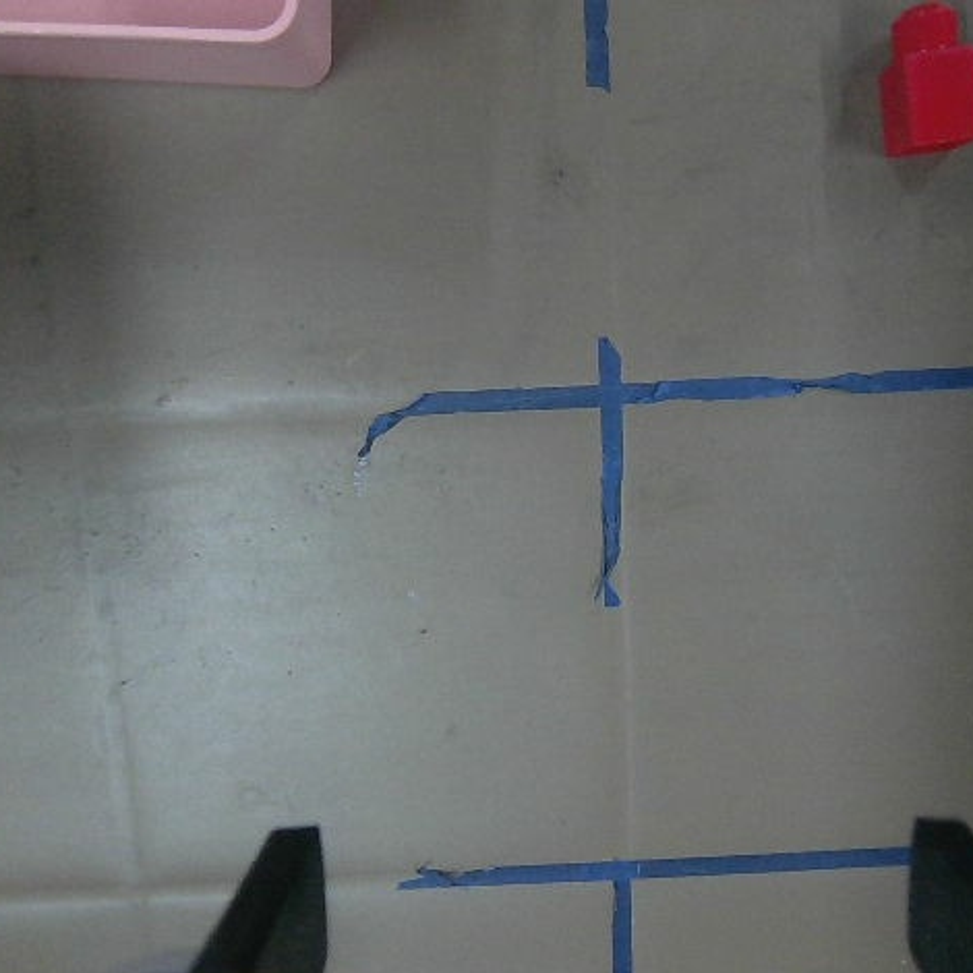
Ignoring left-right and up-down, how far ahead of the fingers along the tool axis is the red brick at (932, 83) (mm)? No need to be exact. Digits only.
Answer:
261
From the wrist camera view, is the red brick at (932, 83) on the gripper's left side? Return a boolean.
Answer:
False
The red brick at (932, 83) relative to the end effector axis, up/down, as seen from the wrist camera (mm)? No need to be exact. Digits only. Positive means up.
Answer:
201
